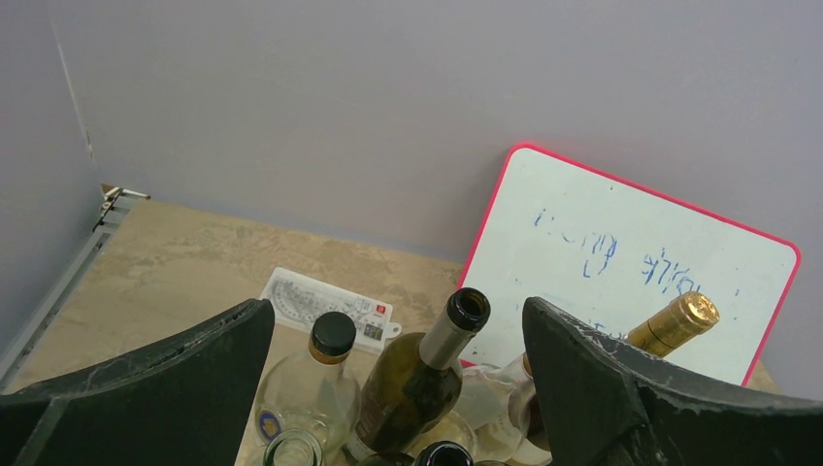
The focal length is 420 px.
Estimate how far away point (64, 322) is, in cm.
45.4
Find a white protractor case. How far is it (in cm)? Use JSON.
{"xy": [304, 298], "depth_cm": 56.5}
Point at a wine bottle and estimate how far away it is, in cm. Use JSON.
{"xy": [410, 393], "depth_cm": 31.9}
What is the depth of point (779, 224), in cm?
63.0
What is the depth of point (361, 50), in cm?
45.6
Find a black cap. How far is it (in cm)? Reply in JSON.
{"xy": [333, 329], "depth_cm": 26.8}
